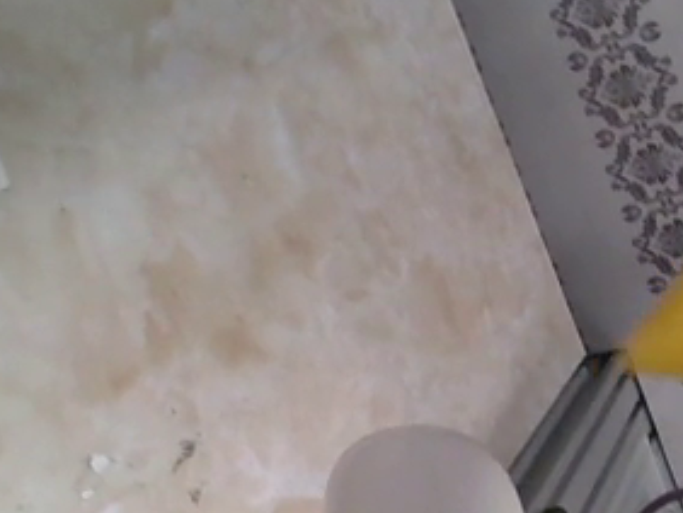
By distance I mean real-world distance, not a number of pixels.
Please compute the straight-line distance between the point at 10,475 and the point at 240,458.
10.0 centimeters
Need the camera-distance difference: the point at 623,460 minus the point at 178,431.
33.7 centimeters
What's the distance to the point at 10,475 from the camera position?
29.0 centimeters
What's the z-distance of the point at 454,378 from the camera?
51.8 centimeters
Does the camera see the point at 197,429 at a greater distance than the point at 587,257? Yes or no?
no
How far away from the viewer does the point at 240,458 sit?
36.9 centimeters
What is the Euclidean distance between the point at 454,378 and the point at 197,429?
19.9 centimeters
